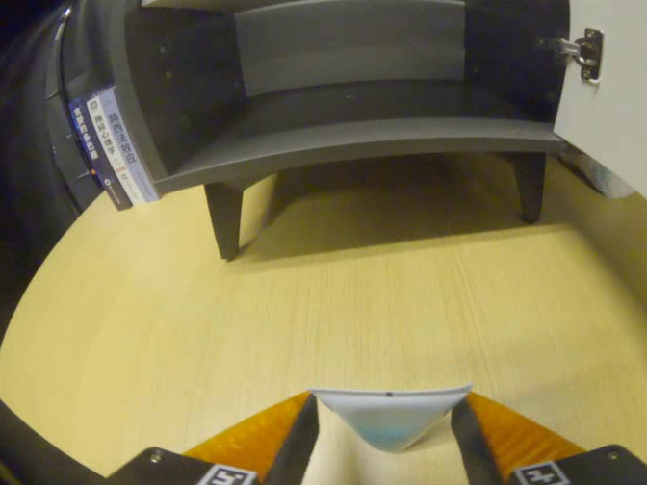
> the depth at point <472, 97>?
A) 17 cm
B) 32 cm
B) 32 cm
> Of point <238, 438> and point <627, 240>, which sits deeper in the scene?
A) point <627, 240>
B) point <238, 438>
A) point <627, 240>
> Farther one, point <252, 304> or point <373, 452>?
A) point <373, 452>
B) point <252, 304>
B) point <252, 304>
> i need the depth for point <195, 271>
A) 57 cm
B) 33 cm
B) 33 cm
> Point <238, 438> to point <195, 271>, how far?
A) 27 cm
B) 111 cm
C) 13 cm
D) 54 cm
A) 27 cm
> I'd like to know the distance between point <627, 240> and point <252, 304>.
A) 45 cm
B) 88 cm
A) 45 cm
